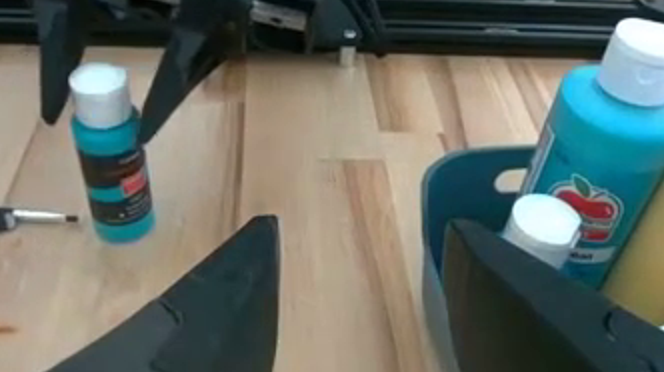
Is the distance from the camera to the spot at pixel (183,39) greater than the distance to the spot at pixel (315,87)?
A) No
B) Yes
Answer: A)
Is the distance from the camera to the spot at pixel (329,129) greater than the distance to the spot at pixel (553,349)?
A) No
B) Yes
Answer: B)
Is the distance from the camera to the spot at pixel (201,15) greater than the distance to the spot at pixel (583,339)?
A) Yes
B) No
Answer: A)
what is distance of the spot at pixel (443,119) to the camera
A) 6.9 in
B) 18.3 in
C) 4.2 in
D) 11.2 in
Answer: B)
